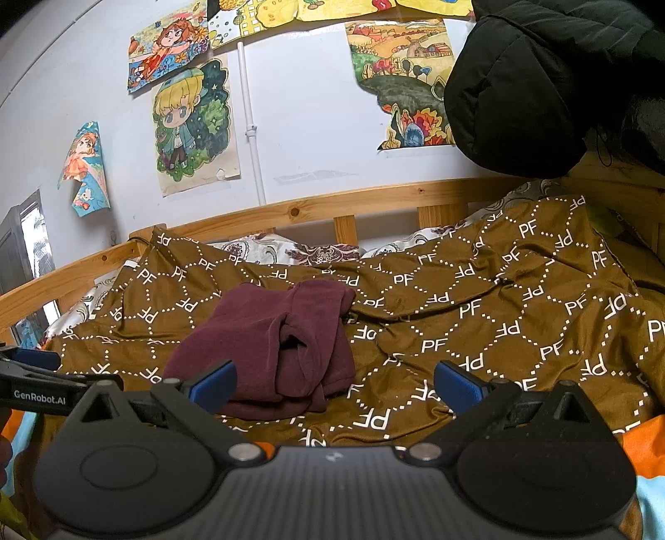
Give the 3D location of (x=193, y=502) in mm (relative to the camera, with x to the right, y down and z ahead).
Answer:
(-22, 32, 35)

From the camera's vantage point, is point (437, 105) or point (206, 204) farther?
point (206, 204)

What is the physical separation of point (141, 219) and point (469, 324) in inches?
35.39

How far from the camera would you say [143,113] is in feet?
2.21

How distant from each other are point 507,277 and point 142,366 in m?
0.53

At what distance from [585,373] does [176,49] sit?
43.48 inches

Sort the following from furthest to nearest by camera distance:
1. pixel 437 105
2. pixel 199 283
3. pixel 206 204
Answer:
pixel 206 204, pixel 437 105, pixel 199 283

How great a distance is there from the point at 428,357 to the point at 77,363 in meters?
0.46

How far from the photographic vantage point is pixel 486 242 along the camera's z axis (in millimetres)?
468

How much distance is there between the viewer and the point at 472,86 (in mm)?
362

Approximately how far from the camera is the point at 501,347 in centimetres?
32.0

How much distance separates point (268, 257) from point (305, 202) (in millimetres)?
150

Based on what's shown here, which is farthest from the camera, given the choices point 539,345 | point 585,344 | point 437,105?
point 437,105

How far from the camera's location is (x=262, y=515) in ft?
0.11

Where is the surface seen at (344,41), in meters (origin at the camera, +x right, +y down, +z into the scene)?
(0.020, -0.614, 0.584)

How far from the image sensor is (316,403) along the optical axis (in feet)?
0.99

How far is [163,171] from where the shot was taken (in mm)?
729

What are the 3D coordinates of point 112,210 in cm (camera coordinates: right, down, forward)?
(-71.8, -25.3, 77.9)

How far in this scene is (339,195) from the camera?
65.8 centimetres

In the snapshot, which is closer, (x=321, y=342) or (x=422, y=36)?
(x=321, y=342)

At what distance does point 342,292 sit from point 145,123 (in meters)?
0.80

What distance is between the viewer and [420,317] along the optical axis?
425 millimetres
